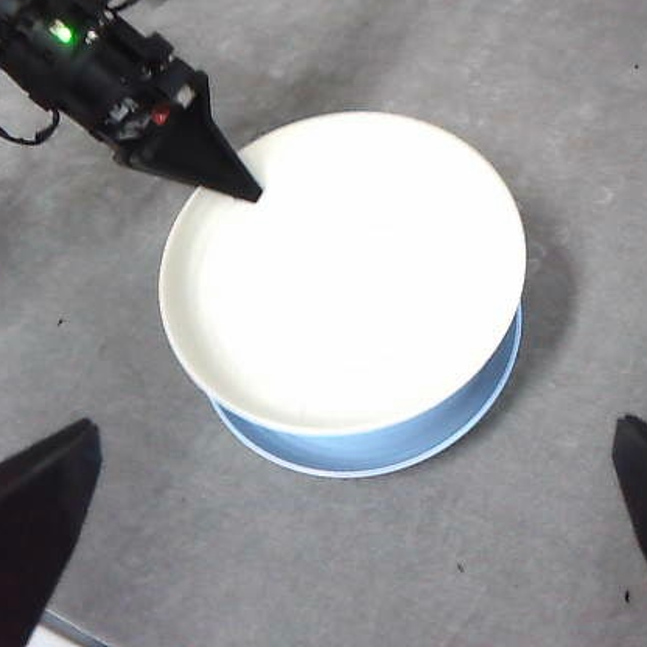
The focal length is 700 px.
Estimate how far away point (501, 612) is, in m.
0.351
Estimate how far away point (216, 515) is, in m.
0.400
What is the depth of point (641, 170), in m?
0.480
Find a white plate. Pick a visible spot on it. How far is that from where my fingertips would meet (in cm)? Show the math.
Where the fingertips would meet: pixel (361, 440), depth ~ 12.3 cm
White plate: pixel (344, 274), depth ~ 39.4 cm
Forward = object depth - fingertip depth = 39.4 - 12.3 = 27.1 cm
Right of the fingertips ~ -0.8 cm
Down from the fingertips ~ -2.8 cm
Straight-line distance = sqrt(forward**2 + right**2 + down**2) = sqrt(27.1**2 + (-0.8)**2 + (-2.8)**2) = 27.3 cm
